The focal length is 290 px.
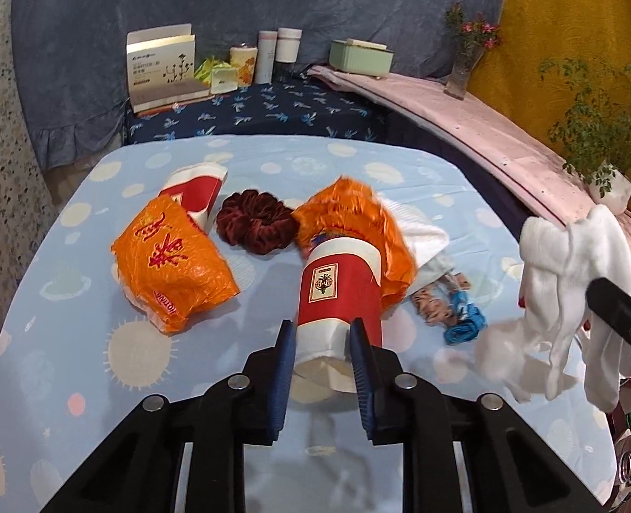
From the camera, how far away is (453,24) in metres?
0.812

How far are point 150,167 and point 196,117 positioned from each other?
0.886 feet

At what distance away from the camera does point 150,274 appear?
8.08 inches

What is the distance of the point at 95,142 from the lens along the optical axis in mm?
609

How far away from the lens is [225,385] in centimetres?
7.6

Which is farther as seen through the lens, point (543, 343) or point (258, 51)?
point (258, 51)

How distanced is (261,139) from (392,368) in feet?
1.468

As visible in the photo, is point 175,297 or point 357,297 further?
point 175,297

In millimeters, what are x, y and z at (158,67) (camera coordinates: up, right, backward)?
(537, -452, -596)

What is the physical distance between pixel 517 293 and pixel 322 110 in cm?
63.5

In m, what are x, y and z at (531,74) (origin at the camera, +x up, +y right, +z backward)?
(0.727, 0.865, -0.727)

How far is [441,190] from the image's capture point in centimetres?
42.2

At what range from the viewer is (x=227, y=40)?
0.684 m

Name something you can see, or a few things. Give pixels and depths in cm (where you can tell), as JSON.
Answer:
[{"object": "blue tablecloth", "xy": [62, 360]}, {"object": "dark red scrunchie", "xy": [255, 223], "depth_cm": 26.9}, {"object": "orange snack bag", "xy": [171, 261], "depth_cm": 20.9}]

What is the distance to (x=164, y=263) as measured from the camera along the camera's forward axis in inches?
8.21

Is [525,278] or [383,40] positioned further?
[383,40]

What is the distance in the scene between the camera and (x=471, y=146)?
1.748 feet

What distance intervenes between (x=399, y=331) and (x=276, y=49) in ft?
3.120
